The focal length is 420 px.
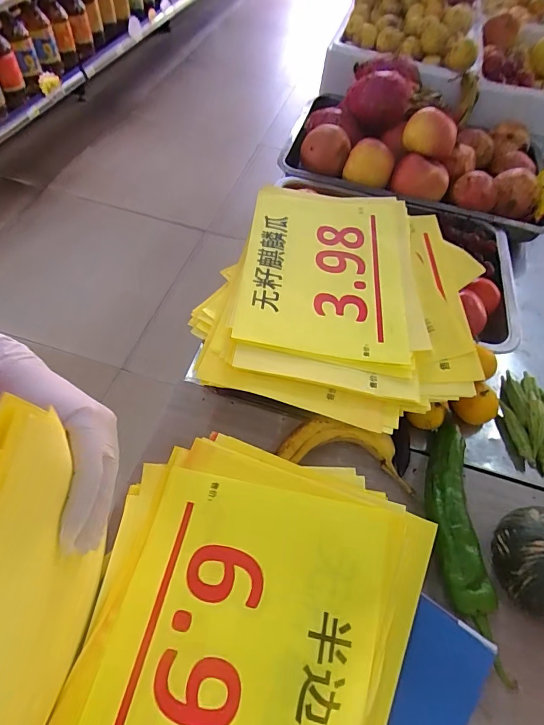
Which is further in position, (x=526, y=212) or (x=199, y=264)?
(x=199, y=264)

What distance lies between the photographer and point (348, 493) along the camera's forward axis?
394mm

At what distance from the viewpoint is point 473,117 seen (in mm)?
888

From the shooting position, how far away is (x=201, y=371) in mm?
470

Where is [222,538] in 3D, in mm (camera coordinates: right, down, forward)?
(-46, 162, 387)

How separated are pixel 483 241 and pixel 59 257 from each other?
193.0 centimetres

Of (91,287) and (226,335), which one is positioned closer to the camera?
(226,335)

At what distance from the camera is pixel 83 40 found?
2.223 meters

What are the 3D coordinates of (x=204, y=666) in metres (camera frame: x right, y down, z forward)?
(-0.054, 0.243, 0.337)

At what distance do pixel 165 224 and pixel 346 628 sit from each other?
1927 millimetres

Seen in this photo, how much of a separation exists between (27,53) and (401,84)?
2.013 meters

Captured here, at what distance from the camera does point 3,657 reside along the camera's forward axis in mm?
222

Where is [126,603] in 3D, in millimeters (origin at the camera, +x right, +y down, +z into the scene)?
(-123, 203, 356)

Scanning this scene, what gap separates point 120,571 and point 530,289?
732 mm

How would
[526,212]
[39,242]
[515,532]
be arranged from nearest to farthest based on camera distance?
[515,532]
[526,212]
[39,242]

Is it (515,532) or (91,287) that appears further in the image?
(91,287)

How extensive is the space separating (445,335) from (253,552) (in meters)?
0.354

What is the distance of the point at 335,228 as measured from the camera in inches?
24.54

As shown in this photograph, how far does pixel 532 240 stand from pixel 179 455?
2.286 feet

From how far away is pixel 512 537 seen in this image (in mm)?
409

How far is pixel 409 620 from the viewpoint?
1.138ft

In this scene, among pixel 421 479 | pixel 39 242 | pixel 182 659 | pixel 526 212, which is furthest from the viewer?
pixel 39 242

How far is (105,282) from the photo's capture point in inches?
83.13
